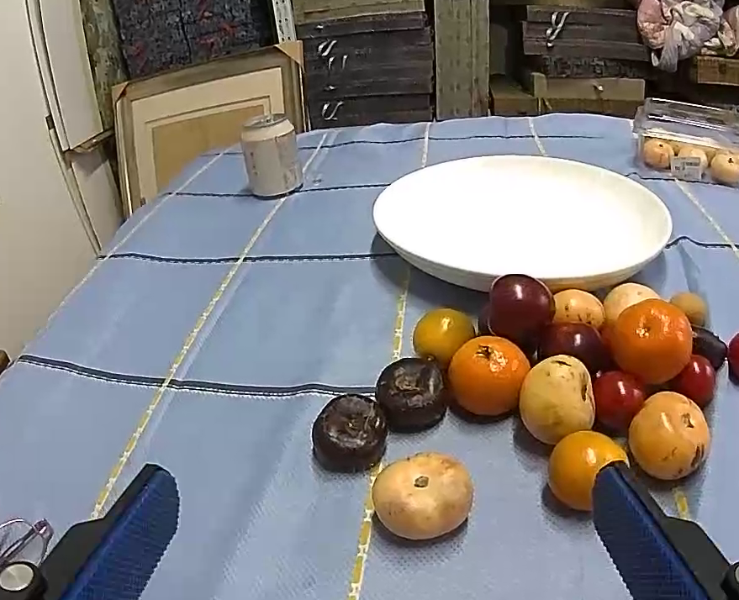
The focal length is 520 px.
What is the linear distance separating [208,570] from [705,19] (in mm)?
1648

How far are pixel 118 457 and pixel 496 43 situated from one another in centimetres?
158.3

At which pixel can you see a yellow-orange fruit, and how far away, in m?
(578, 465), 0.209 m

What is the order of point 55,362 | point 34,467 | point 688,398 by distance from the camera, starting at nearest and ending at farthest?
point 688,398
point 34,467
point 55,362

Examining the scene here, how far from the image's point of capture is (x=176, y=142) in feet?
4.87

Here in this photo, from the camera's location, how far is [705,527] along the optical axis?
0.19 metres

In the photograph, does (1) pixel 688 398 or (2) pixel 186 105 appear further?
(2) pixel 186 105

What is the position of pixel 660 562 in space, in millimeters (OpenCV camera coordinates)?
(51, 46, 72)

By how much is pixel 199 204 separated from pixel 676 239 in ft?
1.72

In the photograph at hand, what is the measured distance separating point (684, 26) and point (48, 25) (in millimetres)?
1837

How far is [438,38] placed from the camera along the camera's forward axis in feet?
4.50

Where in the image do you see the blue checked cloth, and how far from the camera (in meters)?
(234,339), 0.371 meters

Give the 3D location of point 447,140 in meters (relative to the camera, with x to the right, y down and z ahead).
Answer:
(0.109, -0.225, 0.698)

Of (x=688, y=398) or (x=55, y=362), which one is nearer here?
(x=688, y=398)

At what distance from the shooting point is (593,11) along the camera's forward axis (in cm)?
122.5

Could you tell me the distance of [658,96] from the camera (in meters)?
1.30

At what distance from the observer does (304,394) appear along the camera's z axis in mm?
315

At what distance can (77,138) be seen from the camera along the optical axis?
140.1cm

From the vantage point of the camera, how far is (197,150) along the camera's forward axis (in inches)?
58.40
